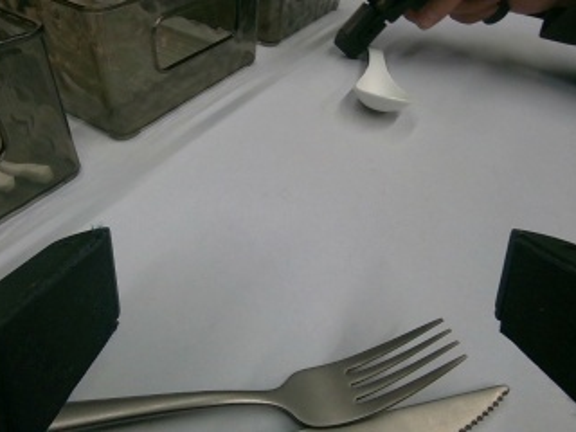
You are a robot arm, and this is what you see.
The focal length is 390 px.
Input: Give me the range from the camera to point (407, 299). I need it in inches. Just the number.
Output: 7.1
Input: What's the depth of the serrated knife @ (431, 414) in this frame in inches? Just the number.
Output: 5.7
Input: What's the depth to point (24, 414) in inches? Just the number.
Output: 2.3
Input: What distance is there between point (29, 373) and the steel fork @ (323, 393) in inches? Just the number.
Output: 4.2
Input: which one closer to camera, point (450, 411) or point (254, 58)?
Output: point (450, 411)
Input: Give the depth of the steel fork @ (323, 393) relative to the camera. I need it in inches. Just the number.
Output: 5.6
